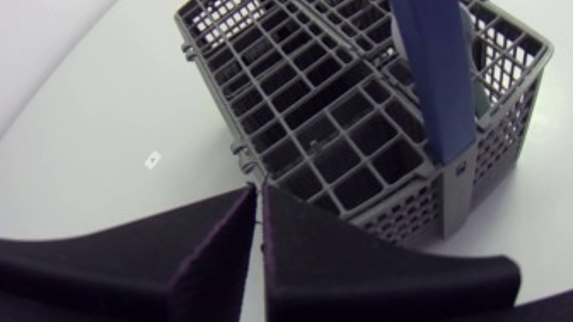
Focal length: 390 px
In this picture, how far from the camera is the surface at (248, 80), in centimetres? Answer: 21.0 centimetres.
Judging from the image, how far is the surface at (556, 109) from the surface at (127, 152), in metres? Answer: 0.414 metres.
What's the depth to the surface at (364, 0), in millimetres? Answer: 204 millimetres.
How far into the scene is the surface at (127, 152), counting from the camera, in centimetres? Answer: 40.0 centimetres.
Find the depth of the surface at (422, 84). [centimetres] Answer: 11.6 centimetres.
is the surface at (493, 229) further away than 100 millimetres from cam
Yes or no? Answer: Yes.
